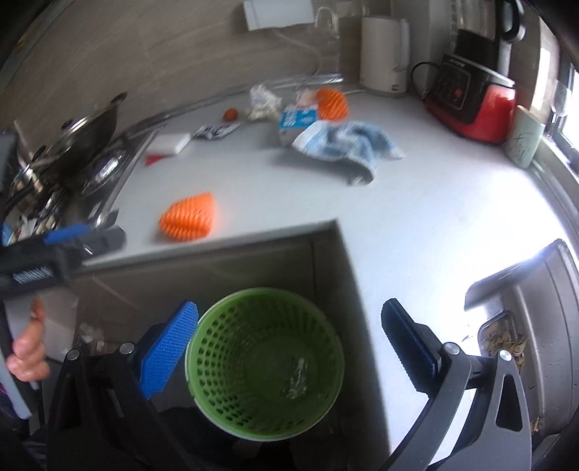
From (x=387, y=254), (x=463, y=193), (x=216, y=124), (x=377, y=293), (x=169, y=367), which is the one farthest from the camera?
(x=216, y=124)

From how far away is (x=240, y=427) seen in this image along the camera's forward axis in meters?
0.25

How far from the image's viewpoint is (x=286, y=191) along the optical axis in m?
0.30

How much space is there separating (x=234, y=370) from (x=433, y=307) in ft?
1.52

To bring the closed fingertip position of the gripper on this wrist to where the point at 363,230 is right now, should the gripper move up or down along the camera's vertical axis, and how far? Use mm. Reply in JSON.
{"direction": "up", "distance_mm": 45}

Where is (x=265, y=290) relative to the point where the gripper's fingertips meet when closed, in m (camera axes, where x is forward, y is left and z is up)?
(0.249, 0.042, -0.052)

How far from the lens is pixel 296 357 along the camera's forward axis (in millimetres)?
515

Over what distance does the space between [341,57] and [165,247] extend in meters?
0.73

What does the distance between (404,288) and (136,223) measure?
39.0cm

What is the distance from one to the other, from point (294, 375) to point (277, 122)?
1.972 feet

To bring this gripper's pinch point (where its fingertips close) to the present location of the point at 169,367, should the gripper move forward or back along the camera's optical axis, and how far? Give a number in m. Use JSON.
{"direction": "back", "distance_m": 0.056}

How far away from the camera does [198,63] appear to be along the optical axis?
1.613ft

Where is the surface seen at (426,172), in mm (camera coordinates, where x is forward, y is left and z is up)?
(291, -216, 104)

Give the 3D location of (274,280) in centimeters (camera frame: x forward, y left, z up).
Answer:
(38.6, 2.5, -7.3)

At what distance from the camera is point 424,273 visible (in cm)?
20.1

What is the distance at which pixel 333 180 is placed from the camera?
297 mm

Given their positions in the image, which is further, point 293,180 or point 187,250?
point 293,180

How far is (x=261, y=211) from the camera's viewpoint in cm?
28.0

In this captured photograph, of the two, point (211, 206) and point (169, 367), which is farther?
point (211, 206)

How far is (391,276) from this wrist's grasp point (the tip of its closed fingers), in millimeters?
128

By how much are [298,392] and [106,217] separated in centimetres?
59.5

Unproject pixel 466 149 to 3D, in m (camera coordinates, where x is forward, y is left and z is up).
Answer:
(0.324, -0.370, 0.184)

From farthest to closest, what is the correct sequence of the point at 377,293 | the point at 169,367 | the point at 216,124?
the point at 216,124 > the point at 377,293 > the point at 169,367

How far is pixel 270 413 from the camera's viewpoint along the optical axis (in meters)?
0.38

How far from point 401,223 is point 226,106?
1.926 feet

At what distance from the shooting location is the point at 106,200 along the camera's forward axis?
358mm

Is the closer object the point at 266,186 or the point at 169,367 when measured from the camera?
the point at 169,367
